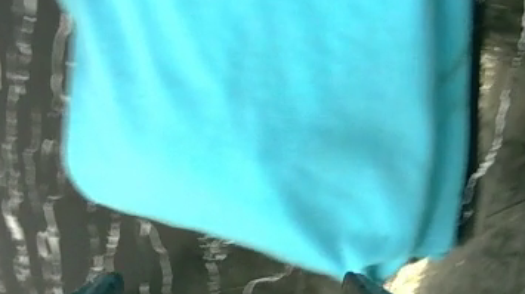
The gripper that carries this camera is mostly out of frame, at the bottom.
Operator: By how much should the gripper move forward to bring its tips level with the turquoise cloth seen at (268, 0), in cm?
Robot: About 10.6 cm, forward only.
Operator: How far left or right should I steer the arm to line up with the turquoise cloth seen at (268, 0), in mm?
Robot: Approximately 13 mm right.
